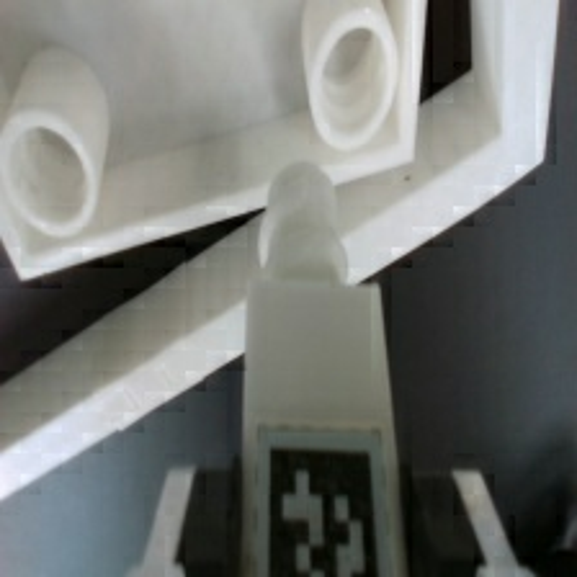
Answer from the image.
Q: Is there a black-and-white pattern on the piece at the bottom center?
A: Yes, there's a blocky black-and-white tag on it.
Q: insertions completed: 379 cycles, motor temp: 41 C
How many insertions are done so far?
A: 379 cycles are completed.
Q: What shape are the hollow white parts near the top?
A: They're cylindrical tubes with round openings.
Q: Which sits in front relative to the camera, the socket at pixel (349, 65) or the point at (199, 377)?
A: The socket at pixel (349, 65).
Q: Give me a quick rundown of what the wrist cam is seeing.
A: A white block with a black-and-white square-patterned tag and a pale rounded tip points up from the bottom of the view, with gripper parts on either side of it. Above it is a white tray-like part with two hollow cylinders, next to an angled white bar or frame. The background is dark grey.
